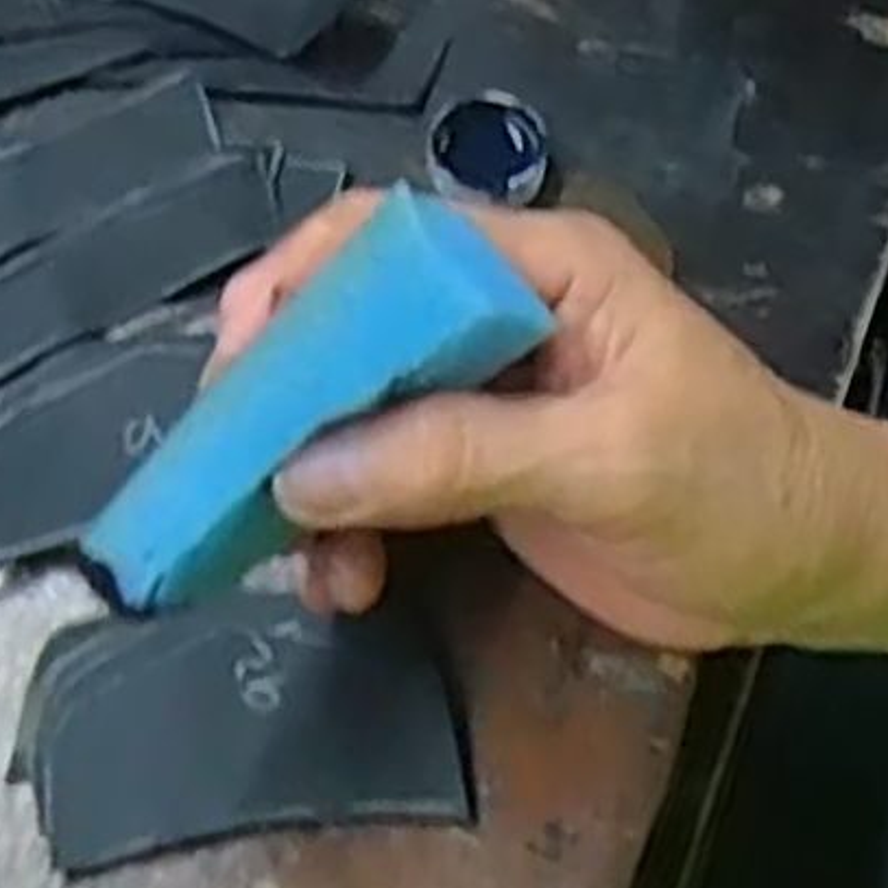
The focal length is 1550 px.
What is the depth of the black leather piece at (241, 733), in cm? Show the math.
Opposite edges: (11, 762), (456, 703)
Actual size ≈ 8.9 cm
Apparent size = √((456 - 11)² + (762 - 703)²) = 449 px
Distance = focal length · actual size / apparent size = 1550 · 8.9 / 449 = 30.7 cm
